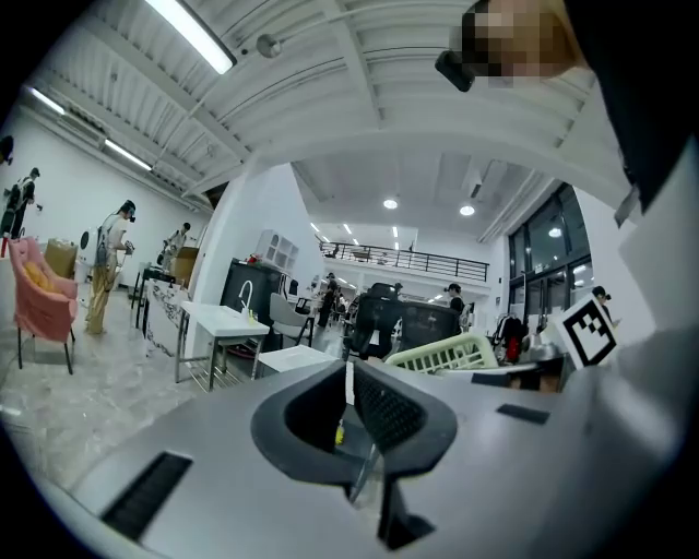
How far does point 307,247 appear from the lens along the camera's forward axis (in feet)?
15.150

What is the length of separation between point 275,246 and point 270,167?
160.5 cm

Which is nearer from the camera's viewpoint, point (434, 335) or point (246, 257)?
point (434, 335)

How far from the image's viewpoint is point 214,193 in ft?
9.173

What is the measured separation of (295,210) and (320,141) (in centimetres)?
266.4

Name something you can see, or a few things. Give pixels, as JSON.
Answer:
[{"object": "green basket", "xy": [442, 355]}]

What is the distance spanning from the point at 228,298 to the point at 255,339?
765mm

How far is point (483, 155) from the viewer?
3.449 ft

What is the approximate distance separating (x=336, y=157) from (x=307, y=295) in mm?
5017

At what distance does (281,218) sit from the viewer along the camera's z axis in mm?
3465

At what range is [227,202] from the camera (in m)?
1.632

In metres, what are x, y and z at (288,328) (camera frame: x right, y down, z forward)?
(-0.627, 0.520, 1.675)

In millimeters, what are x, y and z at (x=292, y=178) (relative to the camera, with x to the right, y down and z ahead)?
(-1323, -2419, 3487)

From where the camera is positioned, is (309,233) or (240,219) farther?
(309,233)

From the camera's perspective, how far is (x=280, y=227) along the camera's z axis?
3488 millimetres

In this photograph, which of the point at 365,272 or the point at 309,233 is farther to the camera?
the point at 365,272

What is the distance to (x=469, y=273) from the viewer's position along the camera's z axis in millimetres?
5723

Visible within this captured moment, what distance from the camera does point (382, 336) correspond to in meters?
1.764
